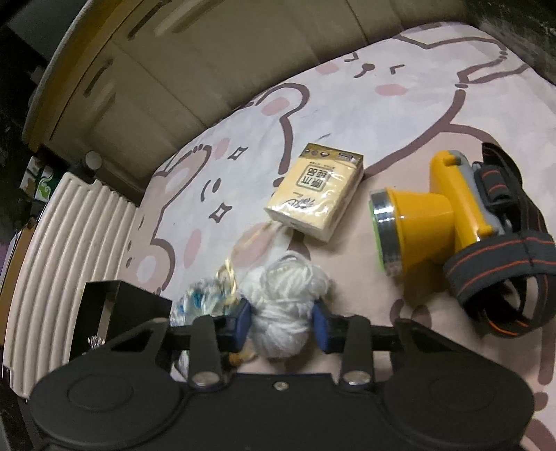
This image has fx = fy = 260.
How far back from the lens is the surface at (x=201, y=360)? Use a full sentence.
The z-distance from the camera to the surface at (x=201, y=360) is 6.2 cm.
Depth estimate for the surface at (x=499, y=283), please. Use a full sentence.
The distance from the camera to the surface at (x=499, y=283) comes out to 8.5 cm.
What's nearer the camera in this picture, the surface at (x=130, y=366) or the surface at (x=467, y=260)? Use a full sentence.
Between the surface at (x=130, y=366) and the surface at (x=467, y=260), the lens is nearest to the surface at (x=130, y=366).
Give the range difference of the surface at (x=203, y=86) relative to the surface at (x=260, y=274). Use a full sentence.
The depth of the surface at (x=203, y=86) exceeds that of the surface at (x=260, y=274) by 25.1 cm.
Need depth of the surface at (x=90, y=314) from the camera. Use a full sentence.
The camera is separated from the surface at (x=90, y=314) by 32.7 cm.
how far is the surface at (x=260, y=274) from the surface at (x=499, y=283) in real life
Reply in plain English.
Straight-line distance, the surface at (x=499, y=283) to the surface at (x=260, y=274): 12.6 cm.
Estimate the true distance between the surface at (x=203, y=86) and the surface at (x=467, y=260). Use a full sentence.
The vector from the surface at (x=203, y=86) to the surface at (x=467, y=260) has a length of 47.8 cm.
